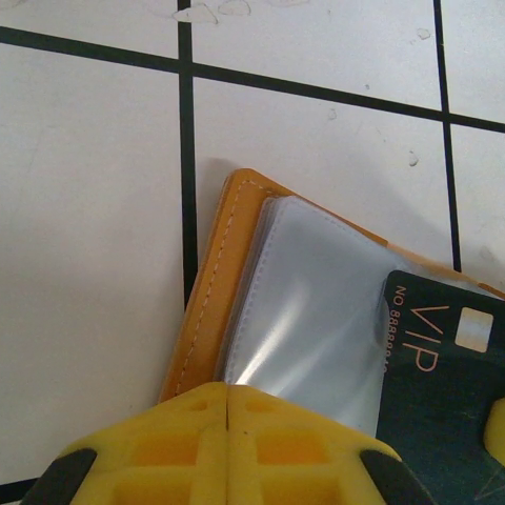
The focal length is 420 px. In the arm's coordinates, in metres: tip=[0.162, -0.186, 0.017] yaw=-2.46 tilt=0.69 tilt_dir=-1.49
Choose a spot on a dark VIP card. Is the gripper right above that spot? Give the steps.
Dark VIP card: at (466, 349)
Spot straight below the gripper: (202, 394)
Offset right in the image ≈ 0.068 m
Offset up in the image ≈ 0.011 m
Image right, in the arm's axes = (cos(yaw), sin(yaw)) = (cos(-2.46), sin(-2.46)) = (-0.777, -0.630)
Image up, in the arm's axes = (-sin(yaw), cos(yaw)) = (0.630, -0.777)
Move = offset right × image right + offset up × image up = 0.068 × (-0.777, -0.630) + 0.011 × (0.630, -0.777) = (-0.046, -0.051) m
New position = tip + move = (0.162, -0.186) + (-0.046, -0.051) = (0.116, -0.237) m
Distance to move = √((-0.046)² + (-0.051)²) = 0.069 m
Lined up (within 0.02 m)? 0.069 ≥ 0.02, so no
